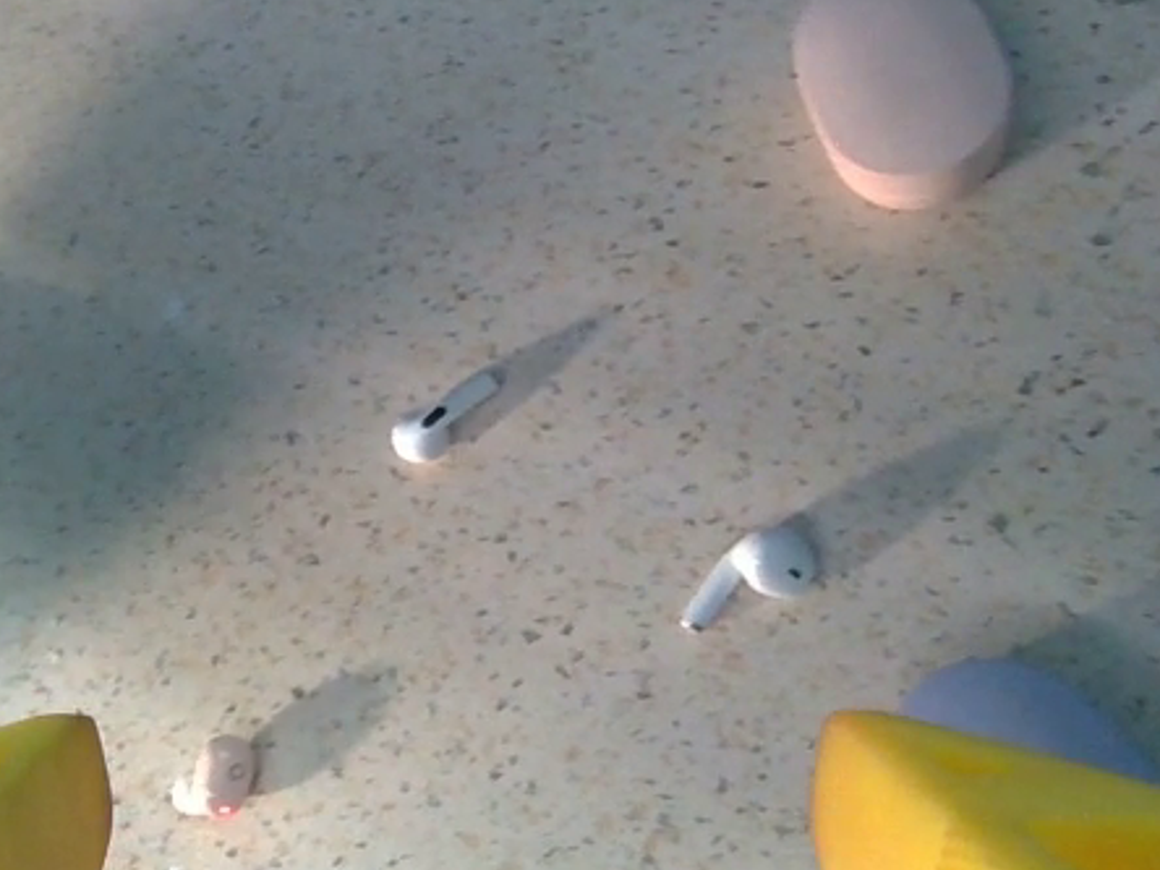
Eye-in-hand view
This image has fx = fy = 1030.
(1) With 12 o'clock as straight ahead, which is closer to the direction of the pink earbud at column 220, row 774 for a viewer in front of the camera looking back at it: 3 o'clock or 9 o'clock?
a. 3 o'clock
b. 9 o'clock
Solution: a
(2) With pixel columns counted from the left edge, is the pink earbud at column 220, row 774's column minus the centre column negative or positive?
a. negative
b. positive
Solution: a
